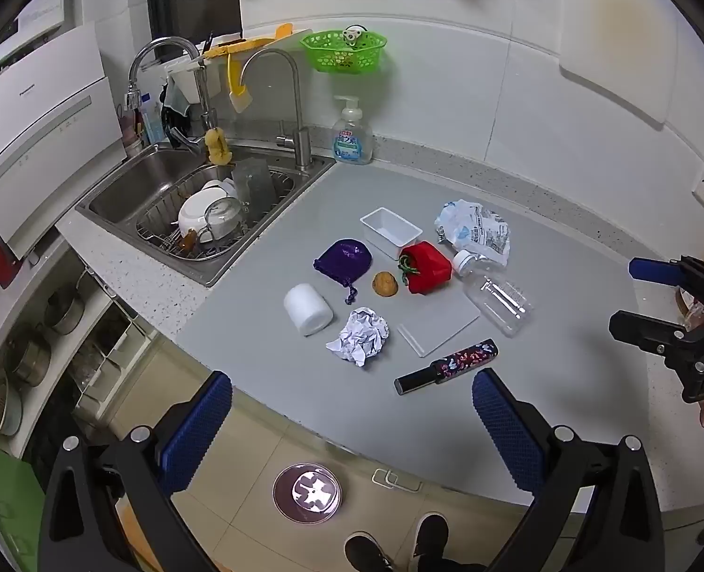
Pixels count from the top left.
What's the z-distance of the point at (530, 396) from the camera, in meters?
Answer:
About 0.279 m.
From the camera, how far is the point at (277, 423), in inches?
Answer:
The point at (277, 423) sits about 39.6 in away.
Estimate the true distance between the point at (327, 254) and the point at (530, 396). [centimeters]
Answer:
Somewhere around 32.8 cm.
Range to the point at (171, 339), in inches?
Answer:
Its depth is about 12.7 in.
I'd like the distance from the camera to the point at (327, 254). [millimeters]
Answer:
It's roughly 401 mm from the lens.
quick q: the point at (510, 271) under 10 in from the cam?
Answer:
No
